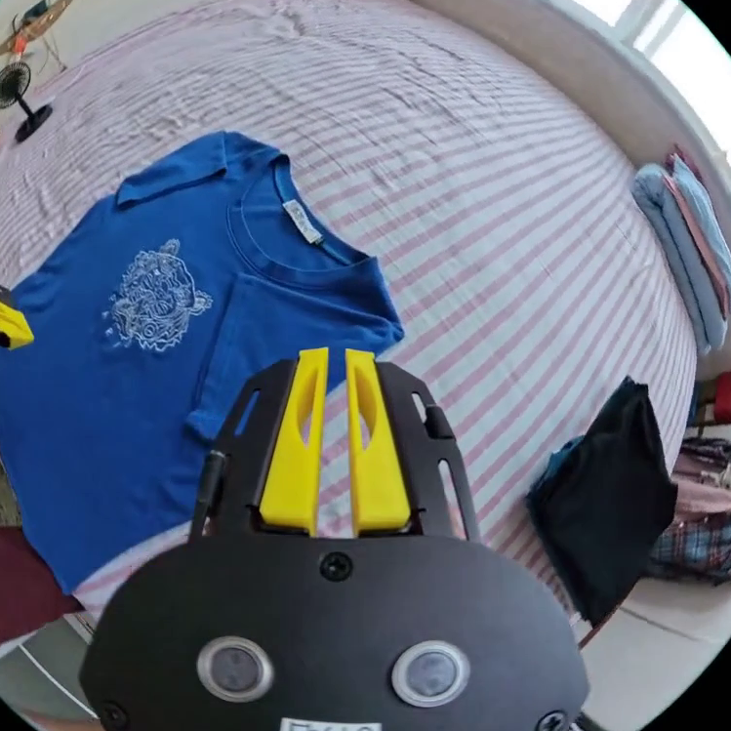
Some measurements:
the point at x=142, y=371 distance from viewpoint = 27 centimeters
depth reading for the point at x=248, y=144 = 34 centimeters
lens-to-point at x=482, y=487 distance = 34 centimeters
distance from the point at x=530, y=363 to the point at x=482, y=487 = 19 centimeters
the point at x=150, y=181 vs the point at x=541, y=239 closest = the point at x=150, y=181
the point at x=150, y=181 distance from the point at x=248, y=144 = 18 centimeters
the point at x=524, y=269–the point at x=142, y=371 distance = 59 centimeters
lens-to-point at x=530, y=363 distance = 38 centimeters
